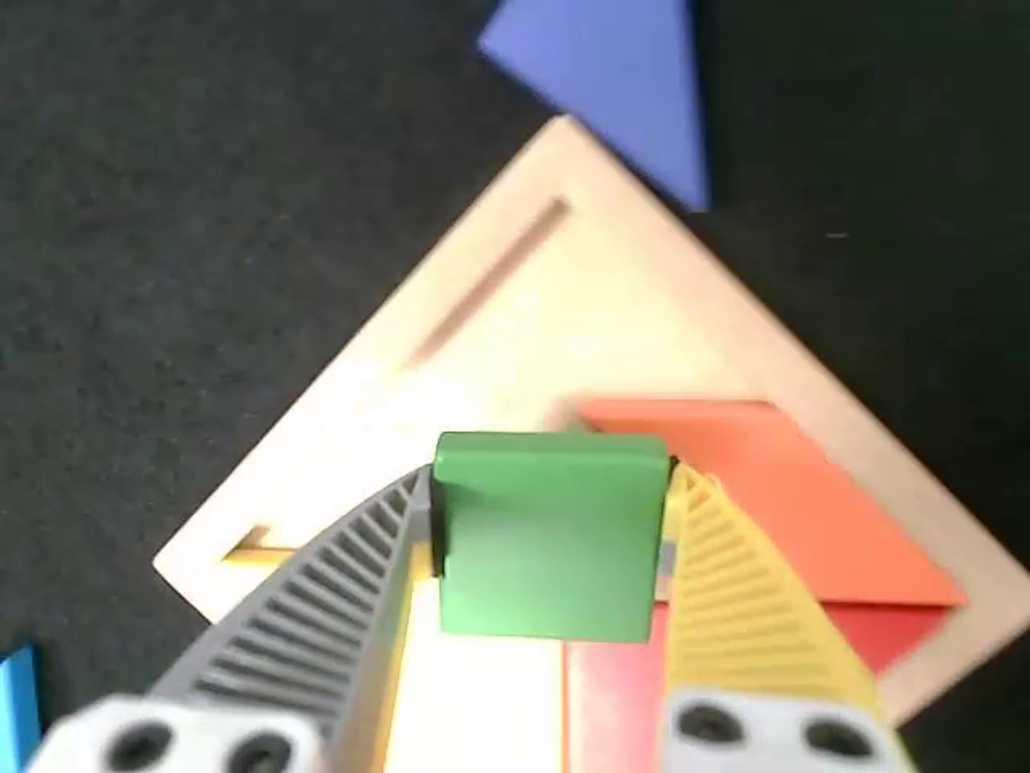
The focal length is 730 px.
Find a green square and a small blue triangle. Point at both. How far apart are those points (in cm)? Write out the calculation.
Green square: at (552, 514), depth ≈ 11.5 cm
Small blue triangle: at (609, 60), depth ≈ 11.9 cm
Offset across the image ≈ 7.4 cm
Depth offset = 11.9 - 11.5 = 0.4 cm
Total distance = √(offset across the image² + depth offset²) = √(7.4² + 0.4²) = 7.4 cm
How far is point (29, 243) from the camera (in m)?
0.15
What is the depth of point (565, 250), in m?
0.13
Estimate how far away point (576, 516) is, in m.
0.12
